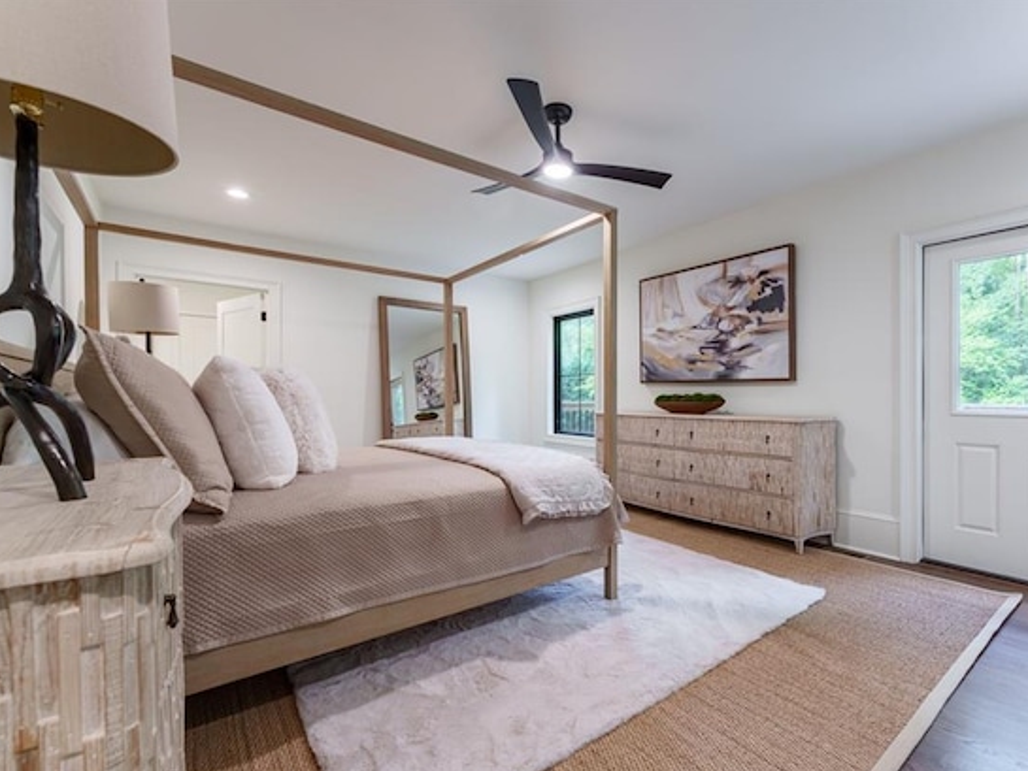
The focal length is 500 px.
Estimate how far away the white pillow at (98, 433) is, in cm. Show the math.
Endpoints: (0, 453), (128, 454)
True size ≈ 30.6 cm
Size in pixels = sqrt((128 - 0)^2 + (454 - 453)^2) = 128 px
Depth = focal length * true size / size in pixels = 500 * 30.6 / 128 = 119.5 cm
